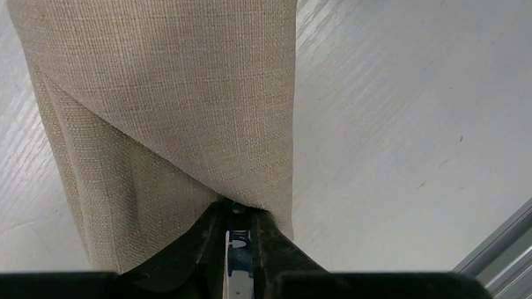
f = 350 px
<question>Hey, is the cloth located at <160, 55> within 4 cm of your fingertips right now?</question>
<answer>nope</answer>
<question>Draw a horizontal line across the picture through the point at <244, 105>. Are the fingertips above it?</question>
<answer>nope</answer>
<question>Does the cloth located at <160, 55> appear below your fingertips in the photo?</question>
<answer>nope</answer>
